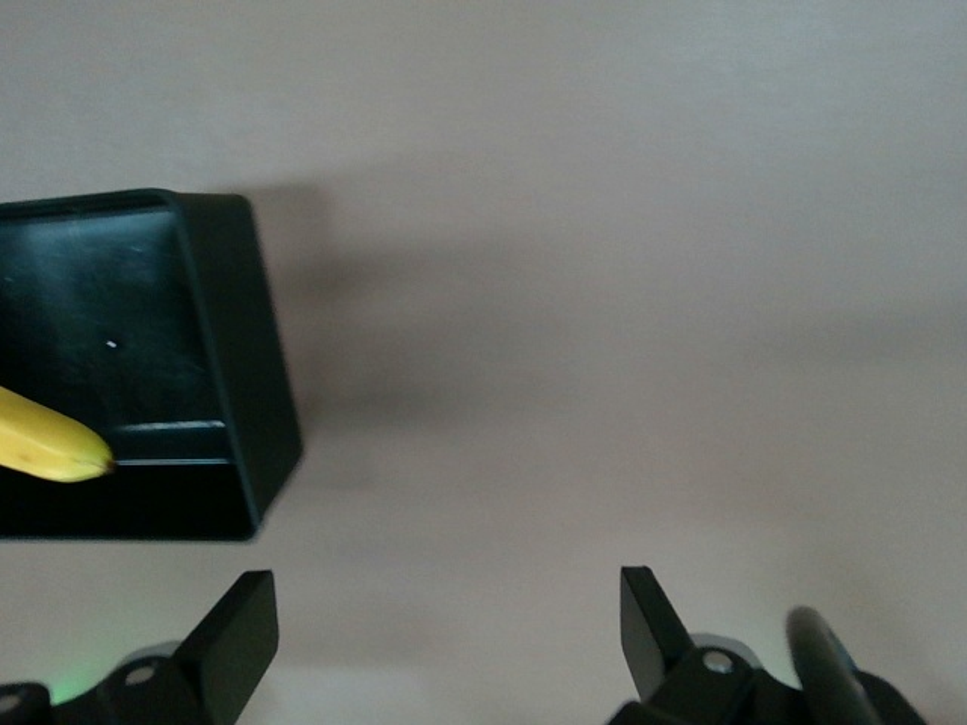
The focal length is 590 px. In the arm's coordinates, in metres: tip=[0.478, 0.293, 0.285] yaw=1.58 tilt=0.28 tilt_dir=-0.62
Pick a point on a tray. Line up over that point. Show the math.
Tray: at (250, 379)
Where the gripper would land: (532, 318)
Error right in the image: about -0.181 m
Error up in the image: about -0.026 m
Image right, in the arm's axes = (cos(yaw), sin(yaw)) = (cos(1.58), sin(1.58)) = (-0.009, 1.000)
Image up, in the arm's axes = (-sin(yaw), cos(yaw)) = (-1.000, -0.009)
Move = error right * image right + error up * image up = -0.181 * (-0.009, 1.000) + (-0.026) * (-1.000, -0.009) = (0.028, -0.181) m
Target = tip + move = (0.478, 0.293) + (0.028, -0.181) = (0.506, 0.112) m
Length of the move = sqrt(0.028^2 + (-0.181)^2) = 0.183 m
Lined up before the move (within 0.02 m)? 0.183 >= 0.02, so no
